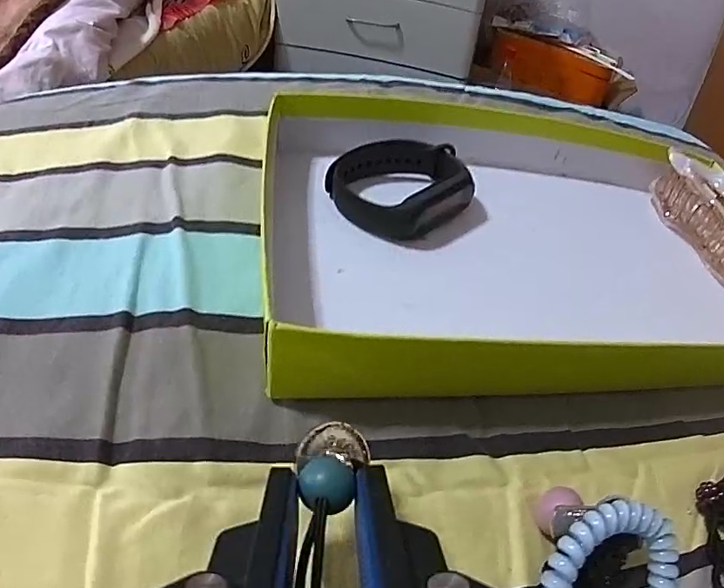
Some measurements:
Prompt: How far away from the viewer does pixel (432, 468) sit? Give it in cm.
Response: Pixel (432, 468) sits about 15.5 centimeters away.

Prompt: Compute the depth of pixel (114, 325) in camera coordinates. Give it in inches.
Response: It's 6.9 inches away.

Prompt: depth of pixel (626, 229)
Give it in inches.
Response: That's 10.4 inches.

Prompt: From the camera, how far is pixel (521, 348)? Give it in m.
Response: Depth: 0.152 meters.

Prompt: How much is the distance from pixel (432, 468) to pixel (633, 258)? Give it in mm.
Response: Looks like 164 millimeters.

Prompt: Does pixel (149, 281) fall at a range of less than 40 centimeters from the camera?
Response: Yes.

